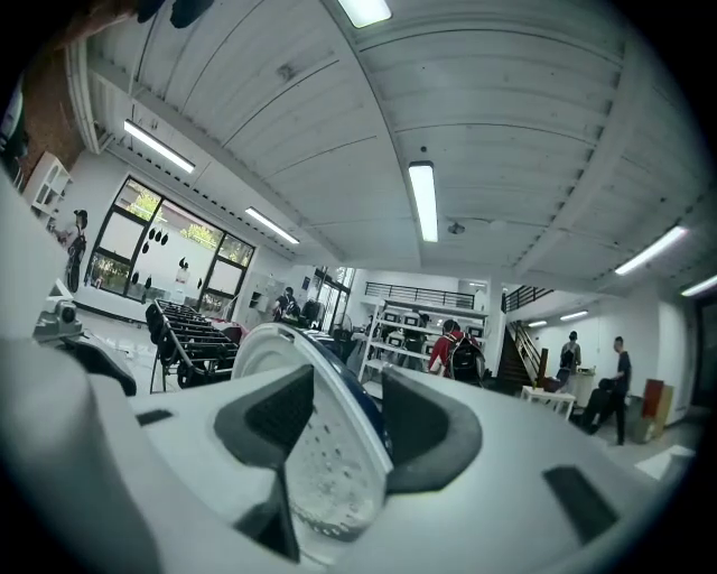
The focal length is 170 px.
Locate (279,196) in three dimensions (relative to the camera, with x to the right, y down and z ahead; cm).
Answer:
(-111.3, -144.7, 244.5)

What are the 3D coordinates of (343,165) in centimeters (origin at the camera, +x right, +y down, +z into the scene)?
(-5.5, -134.1, 164.6)

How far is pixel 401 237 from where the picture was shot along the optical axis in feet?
9.045

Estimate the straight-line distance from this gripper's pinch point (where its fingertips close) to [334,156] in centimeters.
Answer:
204.5

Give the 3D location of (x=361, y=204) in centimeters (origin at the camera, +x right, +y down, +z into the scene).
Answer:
(18.1, -114.5, 223.5)

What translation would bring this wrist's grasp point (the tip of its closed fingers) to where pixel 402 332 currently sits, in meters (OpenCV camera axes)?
(1.020, 0.812, 2.905)

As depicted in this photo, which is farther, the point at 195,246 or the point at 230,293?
the point at 230,293

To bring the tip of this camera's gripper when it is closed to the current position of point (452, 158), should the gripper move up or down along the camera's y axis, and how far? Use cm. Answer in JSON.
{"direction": "up", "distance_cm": 124.3}

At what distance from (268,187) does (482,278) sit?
4.094m

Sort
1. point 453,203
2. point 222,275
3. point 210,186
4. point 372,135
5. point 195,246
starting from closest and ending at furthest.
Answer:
point 372,135 < point 453,203 < point 210,186 < point 195,246 < point 222,275

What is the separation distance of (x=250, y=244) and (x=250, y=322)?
208.2 cm

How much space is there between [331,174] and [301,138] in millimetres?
538

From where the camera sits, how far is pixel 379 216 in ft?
7.870

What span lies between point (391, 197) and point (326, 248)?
1.970m

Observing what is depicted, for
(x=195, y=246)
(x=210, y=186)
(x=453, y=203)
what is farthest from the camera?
(x=195, y=246)

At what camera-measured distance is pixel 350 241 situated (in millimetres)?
3399

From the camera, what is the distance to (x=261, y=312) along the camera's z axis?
159.86 inches

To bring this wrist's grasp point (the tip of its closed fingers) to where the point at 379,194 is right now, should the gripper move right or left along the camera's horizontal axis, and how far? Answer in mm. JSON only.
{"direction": "right", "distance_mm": 395}

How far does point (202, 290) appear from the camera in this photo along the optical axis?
130.04 inches

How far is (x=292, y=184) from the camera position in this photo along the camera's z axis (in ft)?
6.926

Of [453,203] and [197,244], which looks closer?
[453,203]

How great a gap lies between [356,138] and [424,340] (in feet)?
9.917

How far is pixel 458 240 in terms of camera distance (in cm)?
236.3

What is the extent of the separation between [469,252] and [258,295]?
472.1 cm

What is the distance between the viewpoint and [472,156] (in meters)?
1.102

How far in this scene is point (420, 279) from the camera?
7.940 meters

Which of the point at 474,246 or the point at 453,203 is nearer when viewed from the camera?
the point at 453,203
